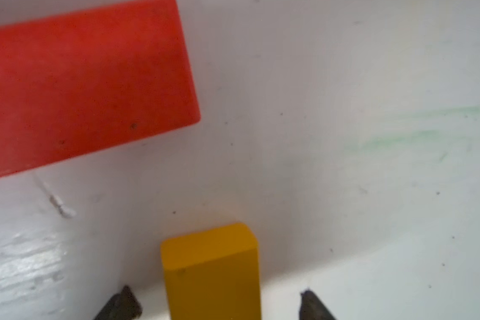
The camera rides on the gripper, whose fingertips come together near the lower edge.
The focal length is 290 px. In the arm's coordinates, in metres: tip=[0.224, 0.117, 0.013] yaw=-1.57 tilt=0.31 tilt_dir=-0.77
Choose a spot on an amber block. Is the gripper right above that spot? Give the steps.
Amber block: at (213, 311)
Spot straight below the gripper: (208, 307)
Gap right in the image ≈ -0.001 m
Gap up in the image ≈ 0.009 m
Image right, in the arm's axes = (cos(yaw), sin(yaw)) = (cos(-1.57), sin(-1.57)) = (0.001, -1.000)
Image up, in the arm's axes = (-sin(yaw), cos(yaw)) = (1.000, 0.001)
Move = gap right · image right + gap up · image up = -0.001 · (0.001, -1.000) + 0.009 · (1.000, 0.001) = (0.009, 0.001) m
New position = tip + move = (0.224, 0.117) + (0.009, 0.001) = (0.233, 0.118) m
Length of the move = √(0.009² + 0.001²) = 0.009 m
Lined up (within 0.02 m)? 0.009 < 0.02, so yes
